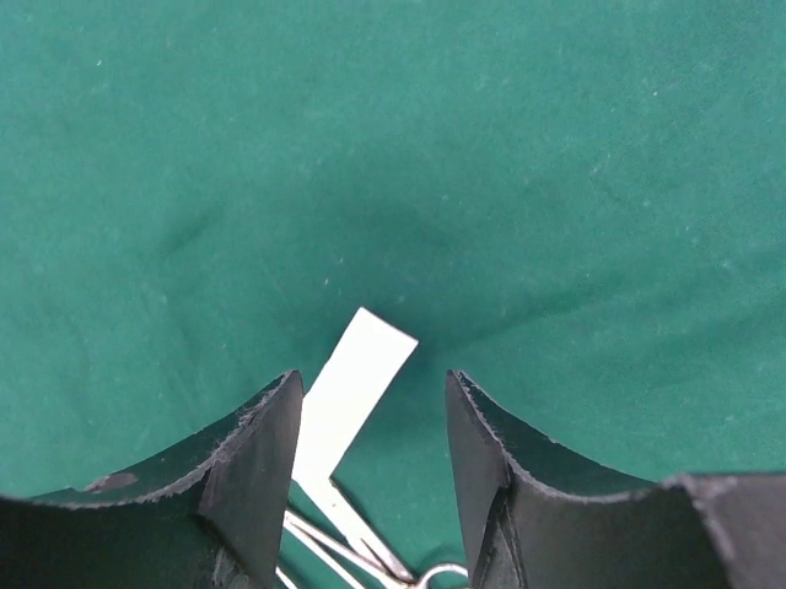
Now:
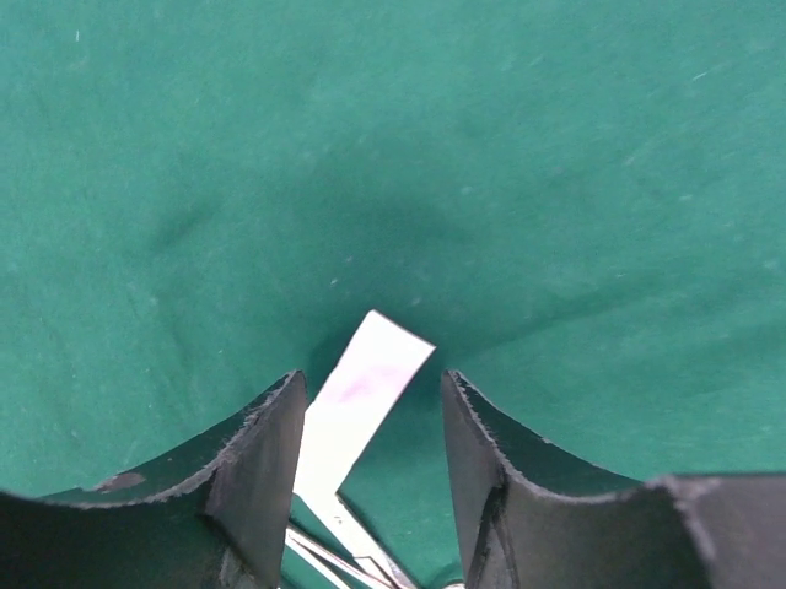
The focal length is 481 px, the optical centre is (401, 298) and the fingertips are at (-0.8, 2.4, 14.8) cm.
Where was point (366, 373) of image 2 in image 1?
[357, 366]
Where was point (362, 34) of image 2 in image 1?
[351, 59]
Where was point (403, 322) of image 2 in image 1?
[390, 318]
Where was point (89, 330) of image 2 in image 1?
[105, 327]
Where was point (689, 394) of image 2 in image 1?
[655, 385]
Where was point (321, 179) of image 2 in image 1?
[314, 189]
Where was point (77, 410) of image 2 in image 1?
[94, 400]
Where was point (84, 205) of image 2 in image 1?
[102, 213]
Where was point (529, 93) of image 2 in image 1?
[501, 111]
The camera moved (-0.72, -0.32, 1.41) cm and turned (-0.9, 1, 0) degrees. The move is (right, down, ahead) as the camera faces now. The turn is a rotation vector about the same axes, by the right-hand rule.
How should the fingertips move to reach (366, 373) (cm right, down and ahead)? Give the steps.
Same point in image 1: (357, 366)
Lens distortion: small
Without the rotation = (357, 366) rotated by (0.9, -1, 0) degrees = (349, 358)
Disparity in x = 349 − 366 = -17 px
Pixels from centre = 349 − 401 = -52 px
Depth = (focal length × move right − pixels from centre × move ahead) ÷ disparity = (481 × (-0.72) − (-52) × 1.41) ÷ (-17) = (-346.32 − (-73.32)) ÷ (-17) = -273 ÷ (-17) = 16.1 cm
Right of the camera = (x − centre x) × depth ÷ focal length = (366 − 401) × 16.1 ÷ 481 = -1.2 cm
Down from the camera = (y − centre y) × depth ÷ focal length = (373 − 298) × 16.1 ÷ 481 = 2.5 cm
Offset = (right, down, depth) − fingertips = (-1.2, 2.5, 16.1) − (-0.8, 2.4, 14.8) = (-0.4, 0.1, 1.3) cm
Between the fingers? maybe
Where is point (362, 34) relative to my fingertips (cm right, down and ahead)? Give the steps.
Same point in image 1: (351, 59)
Lens distortion: small
Without the rotation = (351, 59) rotated by (0.9, -1, 0) degrees = (342, 49)
Disparity in x = 342 − 362 = -20 px
Pixels from centre = 342 − 401 = -59 px
Depth = (focal length × move right − pixels from centre × move ahead) ÷ disparity = (481 × (-0.72) − (-59) × 1.41) ÷ (-20) = (-346.32 − (-83.19)) ÷ (-20) = -263.13 ÷ (-20) = 13.2 cm
Right of the camera = (x − centre x) × depth ÷ focal length = (362 − 401) × 13.2 ÷ 481 = -1.1 cm
Down from the camera = (y − centre y) × depth ÷ focal length = (34 − 298) × 13.2 ÷ 481 = -7.2 cm
Offset = (right, down, depth) − fingertips = (-1.1, -7.2, 13.2) − (-0.8, 2.4, 14.8) = (-0.3, -9.6, -1.6) cm
Between the fingers? no
